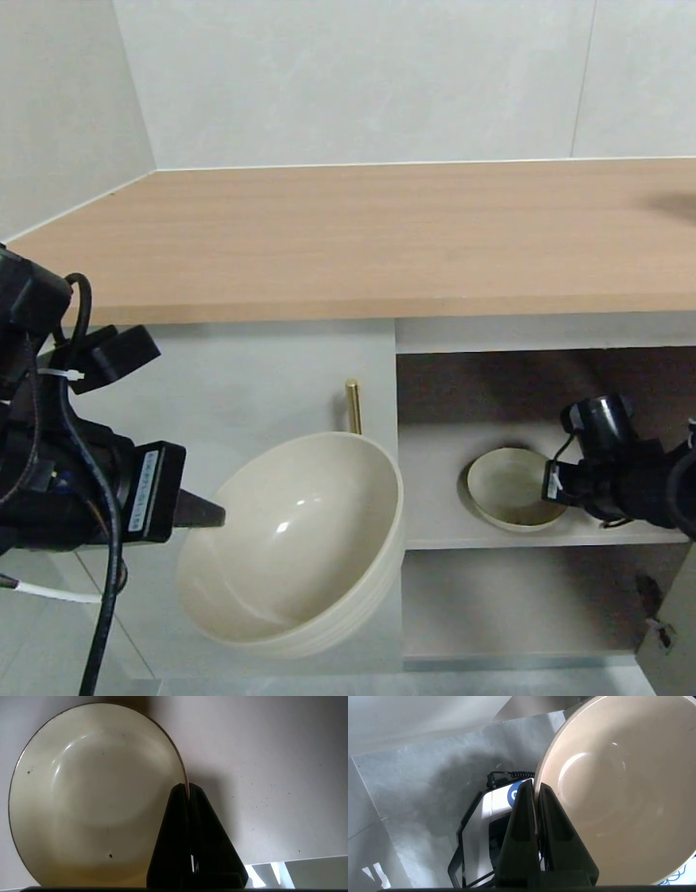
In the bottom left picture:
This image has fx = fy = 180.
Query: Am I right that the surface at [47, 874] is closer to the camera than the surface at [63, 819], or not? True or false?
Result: True.
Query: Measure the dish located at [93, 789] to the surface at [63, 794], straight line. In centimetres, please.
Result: 3 centimeters.
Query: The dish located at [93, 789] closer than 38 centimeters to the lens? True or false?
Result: True.
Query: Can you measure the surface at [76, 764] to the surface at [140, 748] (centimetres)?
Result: 6 centimeters.
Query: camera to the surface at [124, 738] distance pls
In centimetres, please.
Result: 15 centimeters.
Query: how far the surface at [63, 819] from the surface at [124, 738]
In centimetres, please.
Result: 9 centimeters.
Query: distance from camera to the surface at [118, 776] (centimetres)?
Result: 16 centimeters.
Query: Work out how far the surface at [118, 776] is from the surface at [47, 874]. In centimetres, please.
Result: 10 centimeters.
